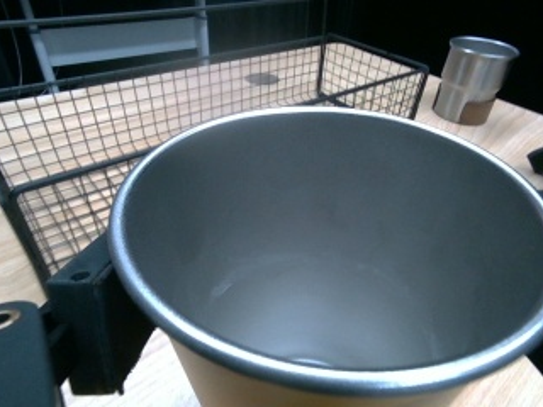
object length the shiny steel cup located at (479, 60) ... 10.7 cm
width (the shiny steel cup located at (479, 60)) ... 6.4 cm
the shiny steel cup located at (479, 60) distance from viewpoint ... 40.4 cm
